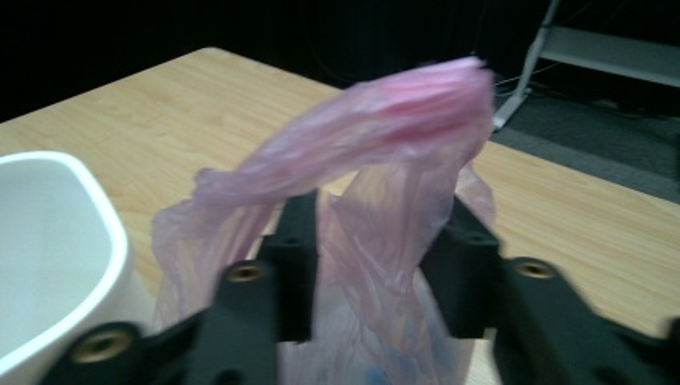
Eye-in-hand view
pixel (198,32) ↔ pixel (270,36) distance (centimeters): 32
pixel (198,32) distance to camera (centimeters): 136
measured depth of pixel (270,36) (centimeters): 155
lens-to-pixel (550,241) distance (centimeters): 34
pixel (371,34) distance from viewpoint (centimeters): 159
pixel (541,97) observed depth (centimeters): 192
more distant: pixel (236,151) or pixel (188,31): pixel (188,31)
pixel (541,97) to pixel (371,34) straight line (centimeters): 105
